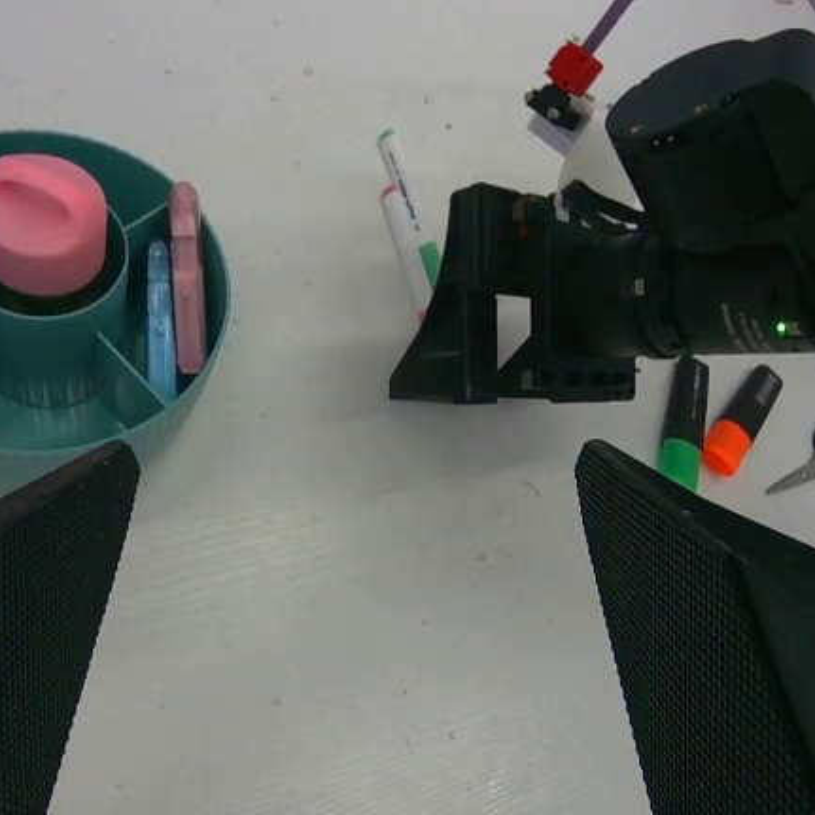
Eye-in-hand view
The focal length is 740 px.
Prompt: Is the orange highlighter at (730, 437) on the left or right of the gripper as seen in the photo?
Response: right

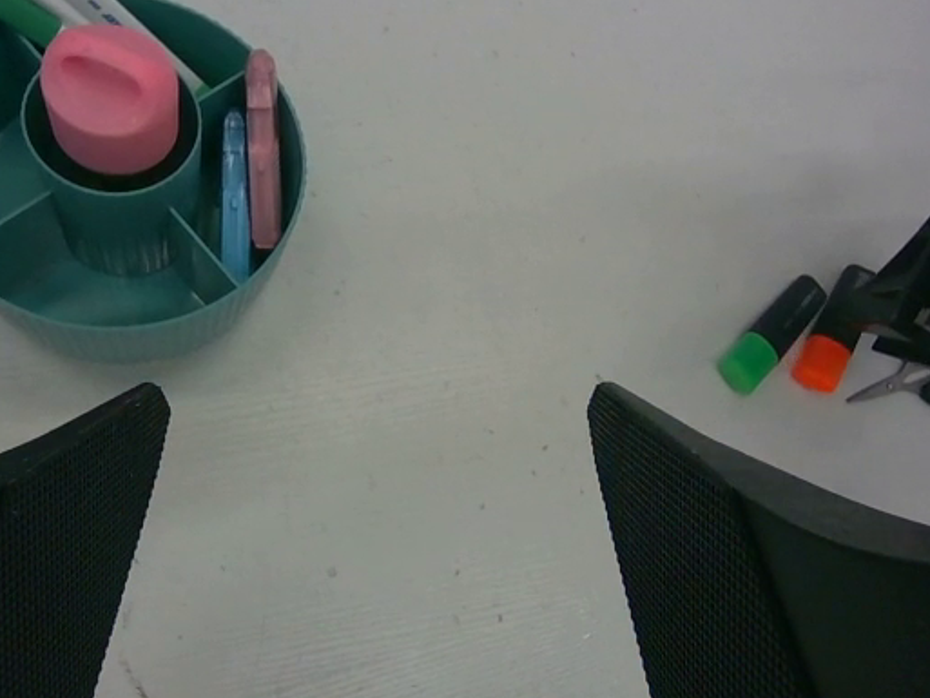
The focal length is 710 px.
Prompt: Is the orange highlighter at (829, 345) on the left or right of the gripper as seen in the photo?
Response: right

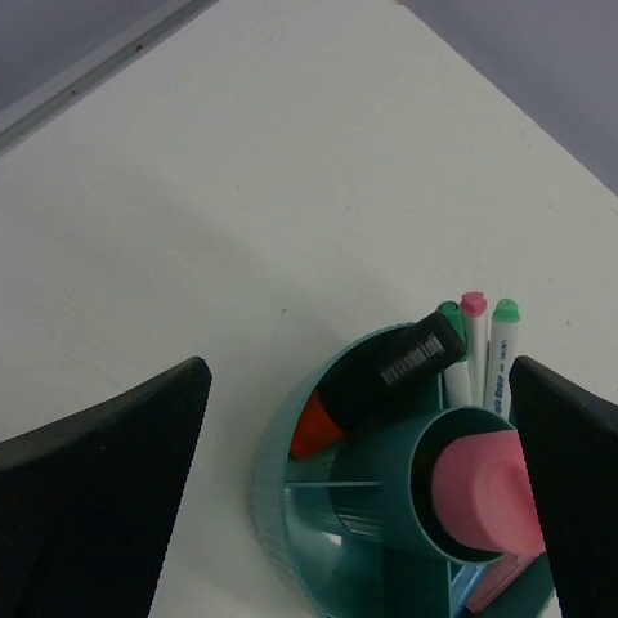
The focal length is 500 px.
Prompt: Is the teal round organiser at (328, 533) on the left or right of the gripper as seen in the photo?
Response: left

